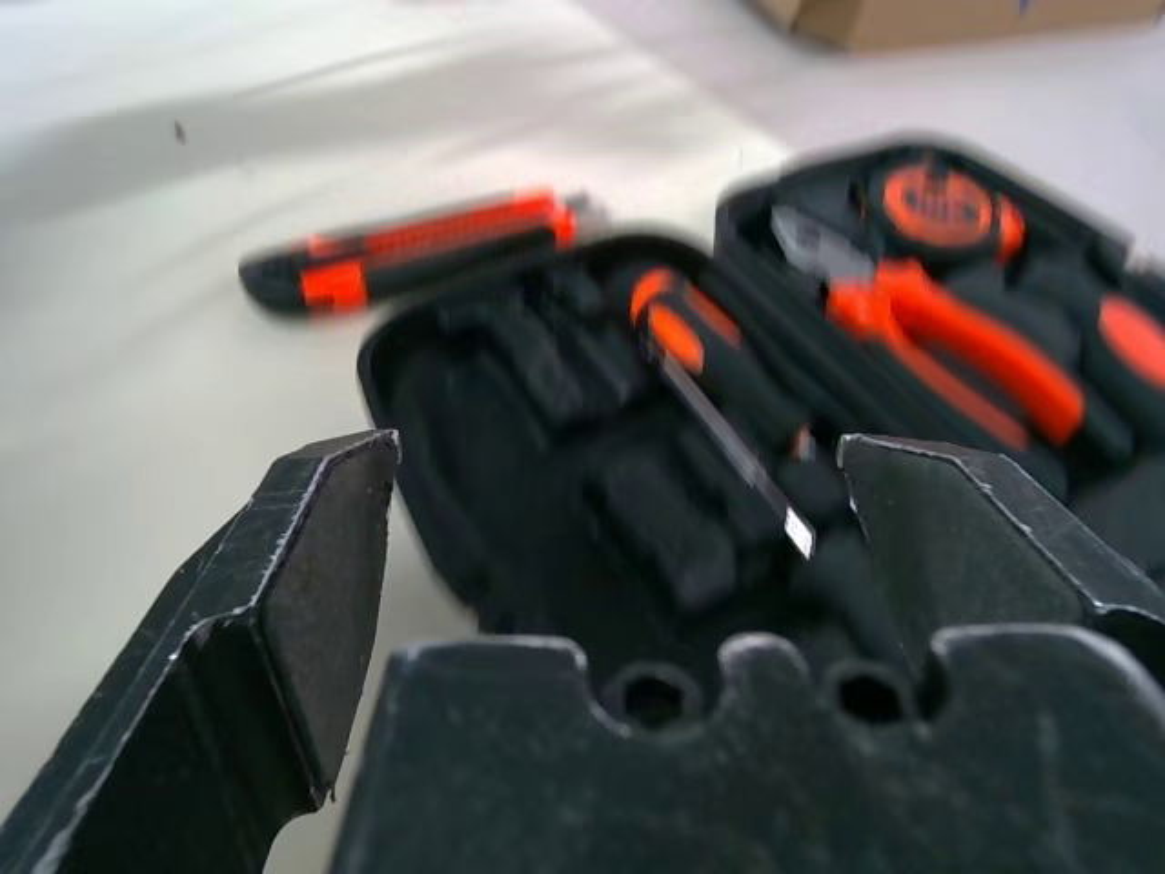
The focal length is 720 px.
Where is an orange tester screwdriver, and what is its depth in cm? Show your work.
Pixel: (887, 304)
Edges: (772, 216), (1102, 453)
Size in the image = √((1102 − 772)² + (453 − 216)²) = 406 px
Real size ≈ 14.4 cm
Depth = focal length × real size / size in the image = 720 × 14.4 / 406 = 25.5 cm
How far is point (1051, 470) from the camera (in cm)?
21.7
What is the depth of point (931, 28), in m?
0.410
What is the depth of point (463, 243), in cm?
29.9
